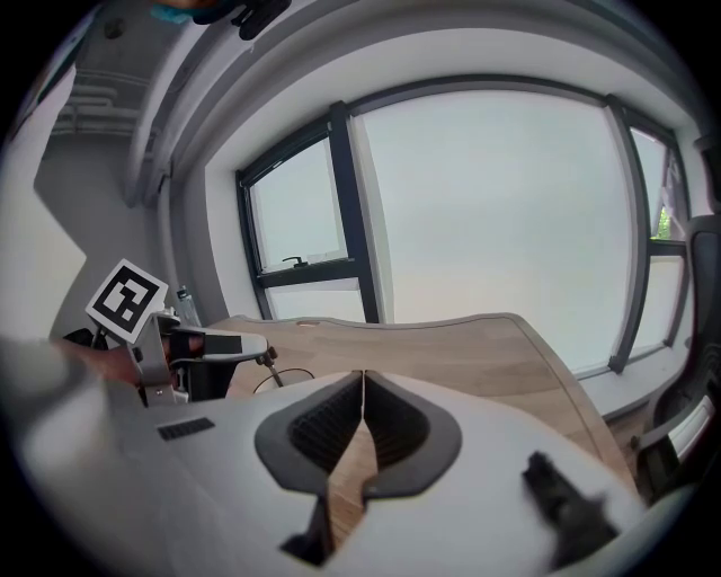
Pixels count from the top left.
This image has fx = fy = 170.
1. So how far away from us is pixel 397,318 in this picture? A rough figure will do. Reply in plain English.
Somewhere near 94 cm.
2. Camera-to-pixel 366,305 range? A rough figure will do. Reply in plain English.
I'd say 87 cm.
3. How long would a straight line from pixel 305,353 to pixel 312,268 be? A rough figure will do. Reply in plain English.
Roughly 68 cm in a straight line.
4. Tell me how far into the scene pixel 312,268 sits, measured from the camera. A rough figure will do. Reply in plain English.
It's 101 cm away.
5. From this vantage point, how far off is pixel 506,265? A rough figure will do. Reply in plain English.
That's 66 cm.
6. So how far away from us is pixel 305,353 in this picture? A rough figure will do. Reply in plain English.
Looks like 42 cm.
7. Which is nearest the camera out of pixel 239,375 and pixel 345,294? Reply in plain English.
Closer: pixel 239,375
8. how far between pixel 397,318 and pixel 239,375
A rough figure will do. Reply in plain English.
approx 78 cm
